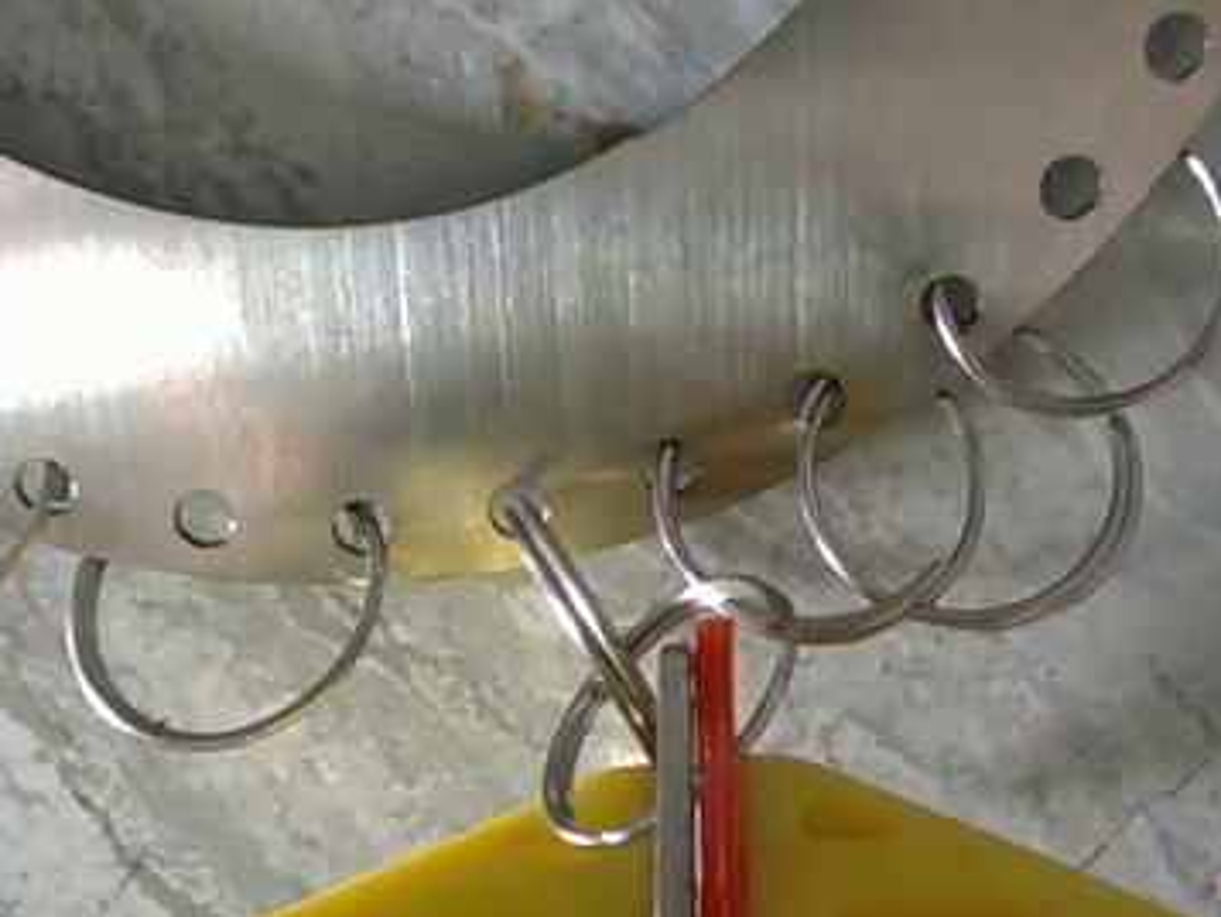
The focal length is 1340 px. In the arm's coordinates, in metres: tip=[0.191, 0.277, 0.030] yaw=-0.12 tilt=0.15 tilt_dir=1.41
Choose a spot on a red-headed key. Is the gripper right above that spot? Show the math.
Red-headed key: at (713, 788)
Spot straight below the gripper: (700, 701)
Error right in the image ≈ 0.001 m
Error up in the image ≈ 0.017 m, ignoring height (the point only appears below the landing spot because of the viewpoint)
Image right, in the arm's axes = (cos(yaw), sin(yaw)) = (cos(-0.12), sin(-0.12)) = (0.993, -0.120)
Image up, in the arm's axes = (-sin(yaw), cos(yaw)) = (0.120, 0.993)
Move = error right * image right + error up * image up = 0.001 * (0.993, -0.120) + 0.017 * (0.120, 0.993) = (0.003, 0.017) m
Goal = tip + move = (0.191, 0.277) + (0.003, 0.017) = (0.194, 0.294) m
Distance to move = sqrt(0.003^2 + 0.017^2) = 0.017 m
Lined up (within 0.02 m)? 0.017 < 0.02, so yes
